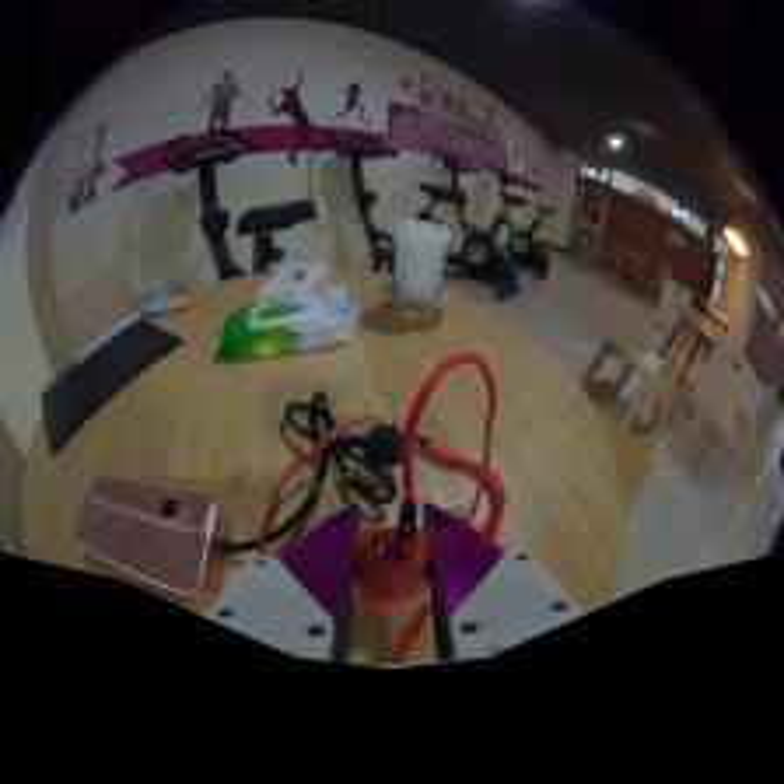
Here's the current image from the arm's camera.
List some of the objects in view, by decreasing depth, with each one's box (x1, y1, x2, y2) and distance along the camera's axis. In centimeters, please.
- exercise bike: [497, 172, 556, 280], 358.2 cm
- exercise bike: [416, 150, 522, 301], 285.1 cm
- exercise bike: [326, 130, 399, 273], 152.0 cm
- orange marker: [140, 294, 196, 315], 50.2 cm
- white plastic cup: [392, 220, 452, 301], 40.2 cm
- green wet wipes pack: [214, 287, 360, 360], 37.8 cm
- black power cord: [217, 392, 402, 556], 22.8 cm

